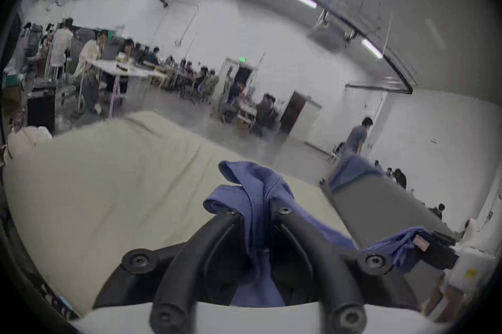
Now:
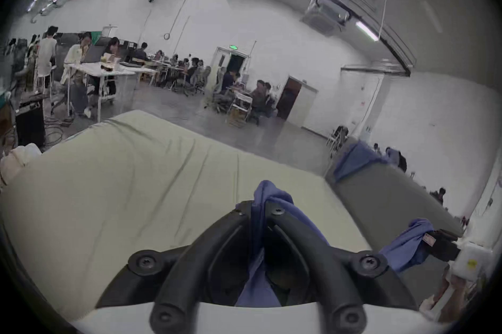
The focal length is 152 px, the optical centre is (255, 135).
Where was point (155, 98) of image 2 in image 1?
[163, 102]
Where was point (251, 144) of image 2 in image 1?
[253, 154]
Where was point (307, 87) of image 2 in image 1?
[312, 103]
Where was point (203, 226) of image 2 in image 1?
[204, 217]
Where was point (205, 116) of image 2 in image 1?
[210, 125]
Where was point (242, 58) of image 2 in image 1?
[250, 71]
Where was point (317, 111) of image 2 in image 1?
[319, 126]
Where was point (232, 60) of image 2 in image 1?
[240, 72]
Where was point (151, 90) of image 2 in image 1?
[159, 95]
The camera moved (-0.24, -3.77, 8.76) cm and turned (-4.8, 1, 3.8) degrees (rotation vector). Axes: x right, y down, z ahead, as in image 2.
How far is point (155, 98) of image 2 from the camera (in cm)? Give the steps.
Same point in image 1: (163, 102)
Lens distortion: too large to triangulate
Estimated depth ≈ 310.1 cm
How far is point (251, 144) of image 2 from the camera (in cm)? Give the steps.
Same point in image 1: (253, 154)
Lens distortion: small
Corrected for the turn = (253, 154) rotated by (4.8, -1, -3.8) degrees = (251, 141)
Parallax in y = 141 - 144 = -3 px, too small to triangulate
Estimated depth ≈ 304.3 cm
